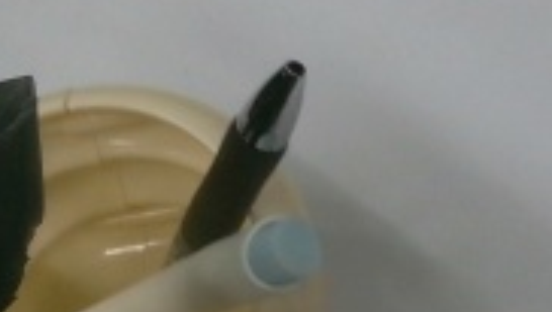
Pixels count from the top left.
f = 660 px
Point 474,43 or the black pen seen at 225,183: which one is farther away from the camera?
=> point 474,43
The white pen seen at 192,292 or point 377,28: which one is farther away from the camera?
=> point 377,28
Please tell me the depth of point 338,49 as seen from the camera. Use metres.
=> around 0.277 m
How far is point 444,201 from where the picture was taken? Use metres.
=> around 0.243 m
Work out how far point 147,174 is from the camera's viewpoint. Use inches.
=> around 7.5 in
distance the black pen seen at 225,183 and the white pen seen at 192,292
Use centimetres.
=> around 2.4 cm
